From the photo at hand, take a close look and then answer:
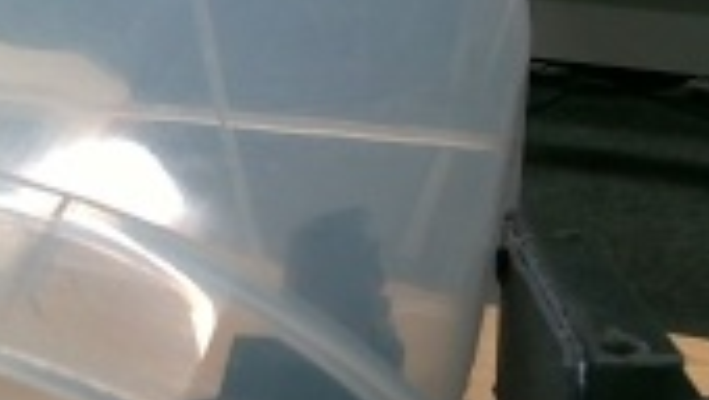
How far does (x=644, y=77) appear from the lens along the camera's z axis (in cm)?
203.1

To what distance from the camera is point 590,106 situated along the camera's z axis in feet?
6.680

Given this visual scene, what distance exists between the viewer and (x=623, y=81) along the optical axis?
6.790 feet

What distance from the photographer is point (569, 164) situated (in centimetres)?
183.4

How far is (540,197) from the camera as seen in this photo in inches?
68.66

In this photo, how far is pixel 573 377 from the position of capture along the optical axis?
71 millimetres
